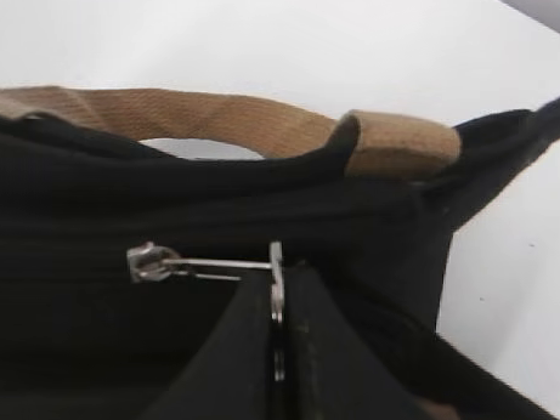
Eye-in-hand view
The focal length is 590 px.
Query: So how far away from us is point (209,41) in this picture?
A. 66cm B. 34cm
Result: B
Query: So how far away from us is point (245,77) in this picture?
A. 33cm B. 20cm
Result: A
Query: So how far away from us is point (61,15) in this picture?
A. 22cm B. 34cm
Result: B
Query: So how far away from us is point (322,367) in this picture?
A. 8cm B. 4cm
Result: A
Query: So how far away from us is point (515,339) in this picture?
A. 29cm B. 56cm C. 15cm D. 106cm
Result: A
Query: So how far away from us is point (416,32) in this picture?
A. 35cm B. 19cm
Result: A
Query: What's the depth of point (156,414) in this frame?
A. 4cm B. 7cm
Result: B
